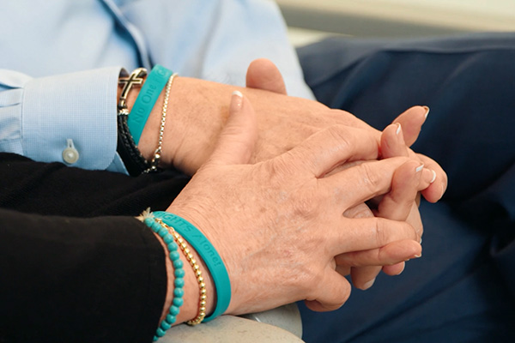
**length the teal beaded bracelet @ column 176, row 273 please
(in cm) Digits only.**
5.3

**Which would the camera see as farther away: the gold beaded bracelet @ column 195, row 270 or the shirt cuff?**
shirt cuff

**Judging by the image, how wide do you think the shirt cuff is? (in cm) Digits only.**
6.1

